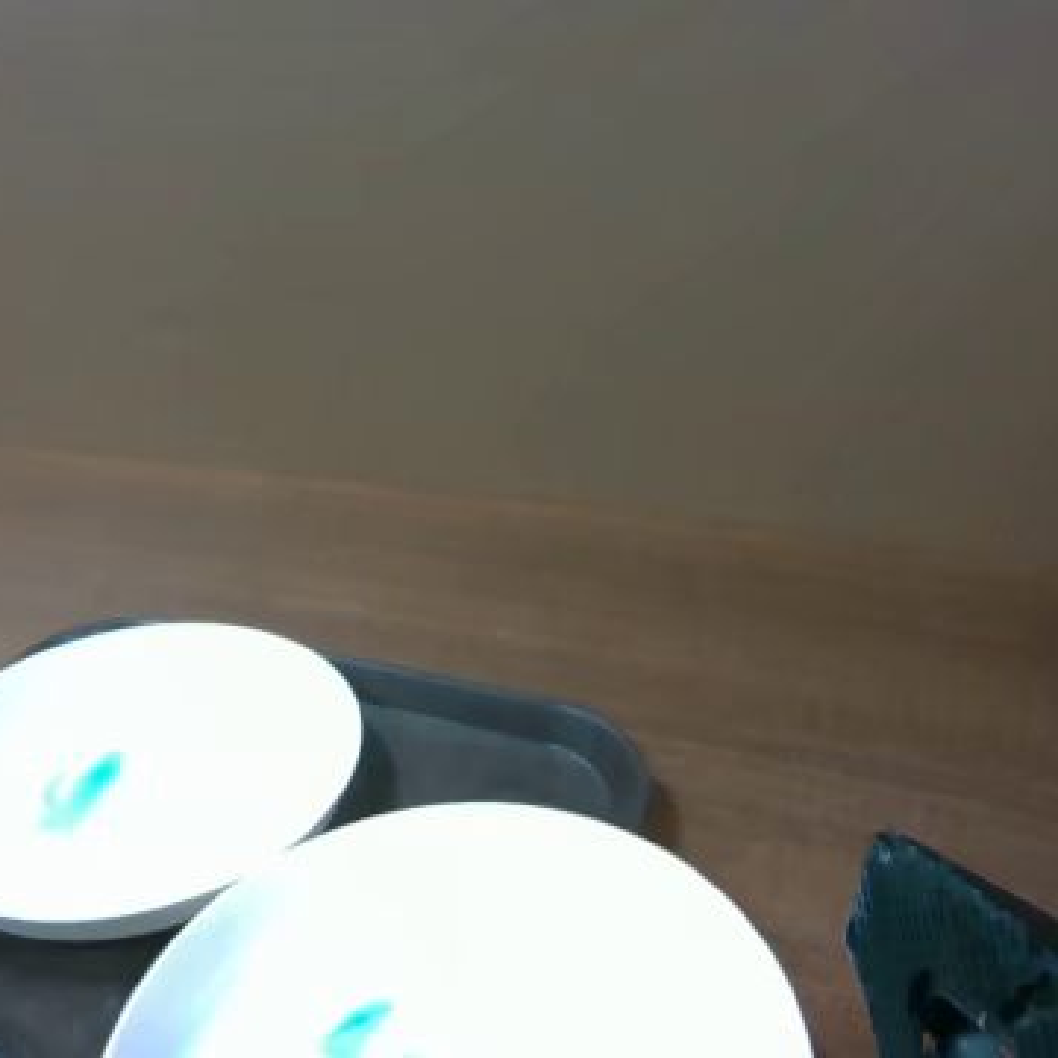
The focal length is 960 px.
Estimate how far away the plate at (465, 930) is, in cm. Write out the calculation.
Physical span ≈ 17.0 cm
Opposite edges: (183, 930), (753, 930)
Span in pixels = 753 - 183 = 570 px
Depth = focal length * physical span / span in pixels = 960 * 17.0 / 570 = 28.6 cm
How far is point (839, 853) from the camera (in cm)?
34.3
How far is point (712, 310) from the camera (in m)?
0.552
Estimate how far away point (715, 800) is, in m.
0.370
